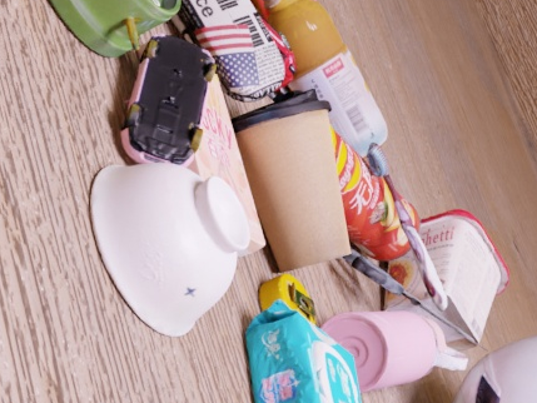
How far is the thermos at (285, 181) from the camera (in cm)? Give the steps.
Opposite edges: (276, 98), (317, 264)
Physical size across the line of sight ≈ 13.8 cm
Size in pixels = √((317 − 276)² + (264 − 98)²) = 171 px
Focal length ≈ 1150 px
Distance = focal length × physical size ÷ size in pixels = 1150 × 13.8 ÷ 171 = 92.8 cm
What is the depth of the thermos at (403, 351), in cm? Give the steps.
Opposite edges: (322, 328), (467, 364)
Physical size across the line of sight ≈ 12.9 cm
Size in pixels = √((467 − 322)² + (364 − 328)²) = 149 px
Distance = focal length × physical size ÷ size in pixels = 1150 × 12.9 ÷ 149 = 99.6 cm
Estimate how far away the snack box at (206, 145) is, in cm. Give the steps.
Opposite edges: (189, 41), (250, 252)
Physical size across the line of sight ≈ 16.4 cm
Size in pixels = √((250 − 189)² + (252 − 41)²) = 220 px
Distance = focal length × physical size ÷ size in pixels = 1150 × 16.4 ÷ 220 = 85.7 cm
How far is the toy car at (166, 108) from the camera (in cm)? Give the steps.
Opposite edges: (183, 38), (149, 162)
Physical size across the line of sight ≈ 9.0 cm
Size in pixels = √((183 − 149)² + (162 − 38)²) = 129 px
Distance = focal length × physical size ÷ size in pixels = 1150 × 9.0 ÷ 129 = 80.2 cm
